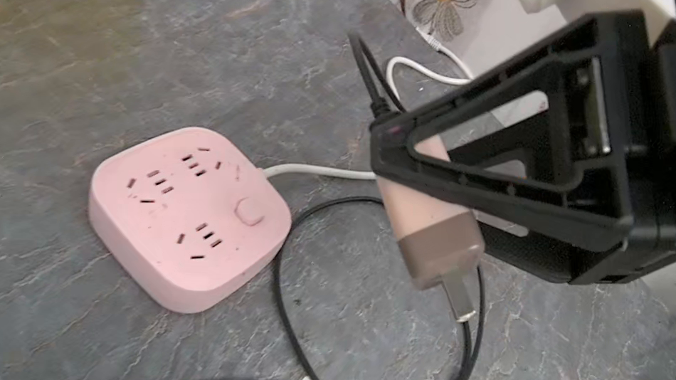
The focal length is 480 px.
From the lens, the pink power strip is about 279 mm away.
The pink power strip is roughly 102 mm across.
